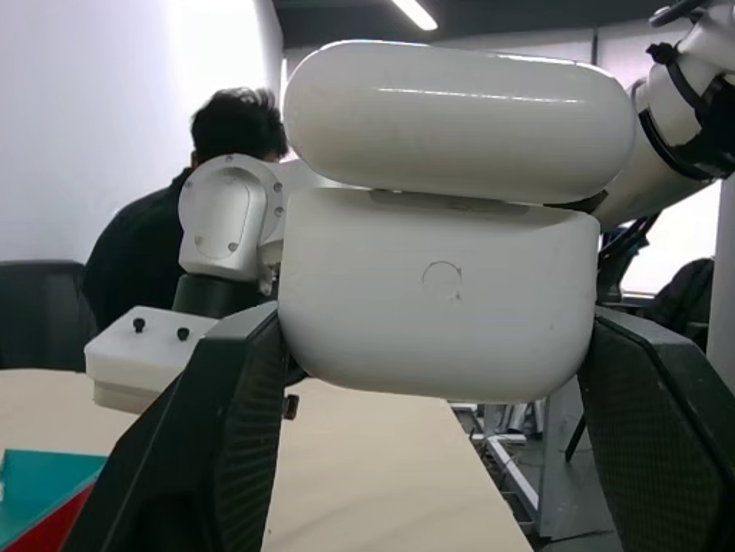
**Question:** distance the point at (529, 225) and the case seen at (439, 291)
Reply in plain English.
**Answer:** 1.8 cm

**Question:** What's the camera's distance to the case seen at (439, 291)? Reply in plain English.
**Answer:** Estimated at 8.7 cm.

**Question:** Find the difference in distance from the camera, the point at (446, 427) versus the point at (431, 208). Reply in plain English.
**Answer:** Estimated 48.7 cm.

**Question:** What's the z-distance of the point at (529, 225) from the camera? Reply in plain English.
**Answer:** Estimated at 8.8 cm.

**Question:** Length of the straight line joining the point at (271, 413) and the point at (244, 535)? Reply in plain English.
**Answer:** About 1.8 cm.

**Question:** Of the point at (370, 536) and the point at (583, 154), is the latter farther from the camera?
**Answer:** no

